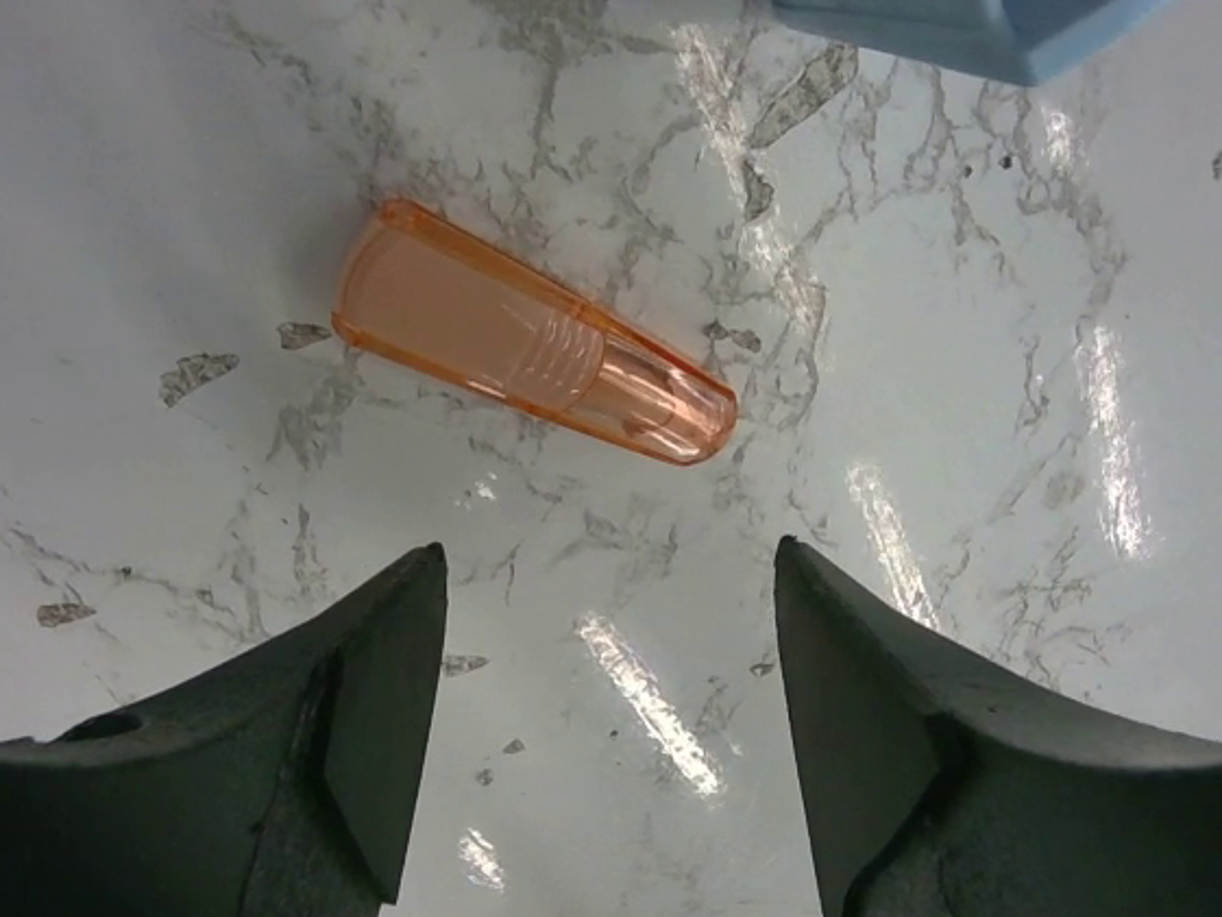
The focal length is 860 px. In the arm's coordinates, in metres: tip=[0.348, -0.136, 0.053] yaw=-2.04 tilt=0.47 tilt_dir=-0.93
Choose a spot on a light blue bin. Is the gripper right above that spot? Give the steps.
Light blue bin: at (1000, 5)
Going straight down, the gripper lands at: (566, 456)
Offset right in the image ~ 0.037 m
Offset up in the image ~ 0.086 m
Image right, in the arm's axes = (cos(yaw), sin(yaw)) = (cos(-2.04), sin(-2.04)) = (-0.452, -0.892)
Image up, in the arm's axes = (-sin(yaw), cos(yaw)) = (0.892, -0.452)
Move = offset right * image right + offset up * image up = 0.037 * (-0.452, -0.892) + 0.086 * (0.892, -0.452) = (0.060, -0.072) m
New position = tip + move = (0.348, -0.136) + (0.060, -0.072) = (0.408, -0.208) m
Length of the move = sqrt(0.060**2 + (-0.072)**2) = 0.094 m
Lined up (within 0.02 m)? 0.094 >= 0.02, so no
